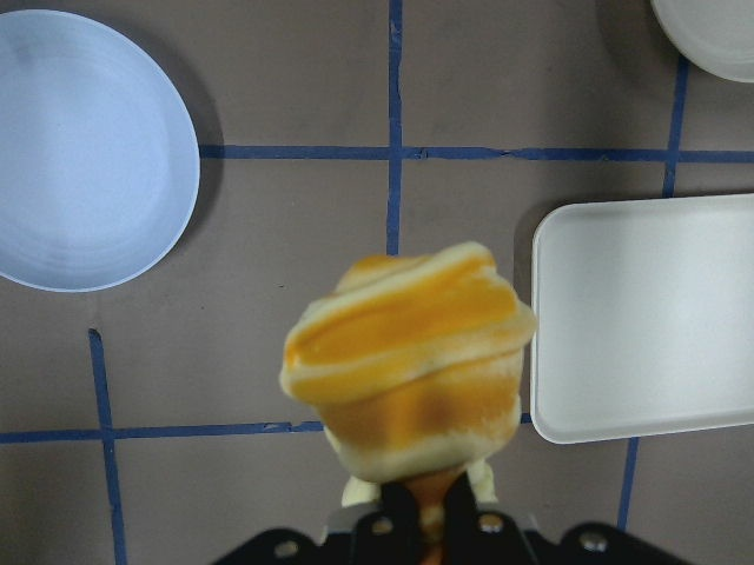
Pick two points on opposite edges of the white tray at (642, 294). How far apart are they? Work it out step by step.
Actual span ~ 22.3 cm
Opposite edges: (642, 201), (642, 434)
Span in the image = 434 - 201 = 233 px
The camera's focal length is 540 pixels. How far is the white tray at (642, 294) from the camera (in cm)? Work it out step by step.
Depth = focal length * actual span / span in the image = 540 * 22.3 / 233 = 51.7 cm
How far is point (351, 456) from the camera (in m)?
0.136
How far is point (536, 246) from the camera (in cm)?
46.0
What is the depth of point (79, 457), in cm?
47.1
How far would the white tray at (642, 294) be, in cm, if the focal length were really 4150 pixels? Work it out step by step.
Depth = focal length * actual span / span in the image = 4150 * 22.3 / 233 = 397.2 cm
